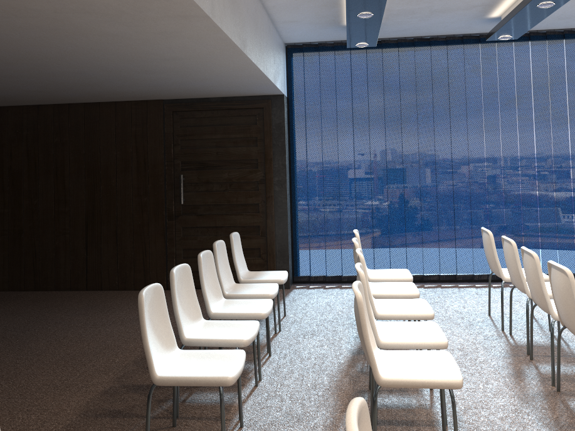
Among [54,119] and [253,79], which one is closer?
[253,79]

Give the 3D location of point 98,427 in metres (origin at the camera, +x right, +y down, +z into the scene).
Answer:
(-1.15, 1.28, 3.58)

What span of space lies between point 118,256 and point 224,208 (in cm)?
151

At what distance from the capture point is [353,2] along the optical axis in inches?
175

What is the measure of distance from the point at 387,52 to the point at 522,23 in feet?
6.24

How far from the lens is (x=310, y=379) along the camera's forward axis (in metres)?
4.19

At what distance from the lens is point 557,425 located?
11.2 ft

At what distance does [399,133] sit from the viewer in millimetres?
6975

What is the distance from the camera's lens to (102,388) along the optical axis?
4.18 metres

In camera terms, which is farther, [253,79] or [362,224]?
[362,224]

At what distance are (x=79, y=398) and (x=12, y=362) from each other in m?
1.13

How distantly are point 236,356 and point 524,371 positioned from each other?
2.23 metres

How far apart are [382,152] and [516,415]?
13.2 ft

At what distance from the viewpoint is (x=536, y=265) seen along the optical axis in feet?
12.9

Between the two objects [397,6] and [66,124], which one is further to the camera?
[66,124]

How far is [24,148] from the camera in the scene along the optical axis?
287 inches

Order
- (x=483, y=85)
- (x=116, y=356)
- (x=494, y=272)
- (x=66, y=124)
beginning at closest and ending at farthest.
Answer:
(x=116, y=356) → (x=494, y=272) → (x=483, y=85) → (x=66, y=124)

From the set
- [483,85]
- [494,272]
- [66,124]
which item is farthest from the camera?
[66,124]

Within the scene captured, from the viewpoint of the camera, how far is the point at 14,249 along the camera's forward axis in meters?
7.43

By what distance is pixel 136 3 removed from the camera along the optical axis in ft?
9.31

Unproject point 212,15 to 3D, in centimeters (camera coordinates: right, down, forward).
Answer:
(-46, -120, 319)

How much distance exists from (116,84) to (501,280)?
521 cm

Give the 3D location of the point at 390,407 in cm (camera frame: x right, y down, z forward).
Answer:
(66, 121, 371)
